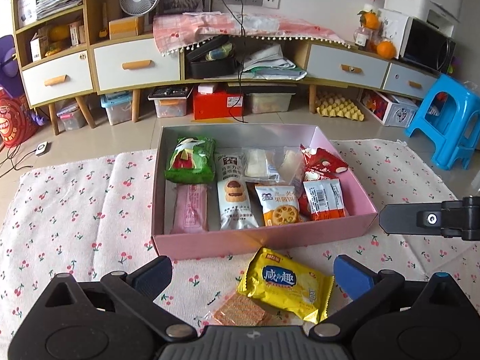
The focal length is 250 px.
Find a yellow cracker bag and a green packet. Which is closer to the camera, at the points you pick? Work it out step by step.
Yellow cracker bag: at (287, 285), depth ≈ 21.5 cm
Green packet: at (191, 165), depth ≈ 27.1 cm
Depths: 21.5 < 27.1
Closer: yellow cracker bag
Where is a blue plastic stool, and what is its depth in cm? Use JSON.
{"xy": [448, 130], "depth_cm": 95.1}
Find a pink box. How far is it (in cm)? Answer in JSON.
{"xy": [212, 244], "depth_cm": 23.2}
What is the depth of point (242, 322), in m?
0.189
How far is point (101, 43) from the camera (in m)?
0.692
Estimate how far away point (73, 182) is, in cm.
30.4
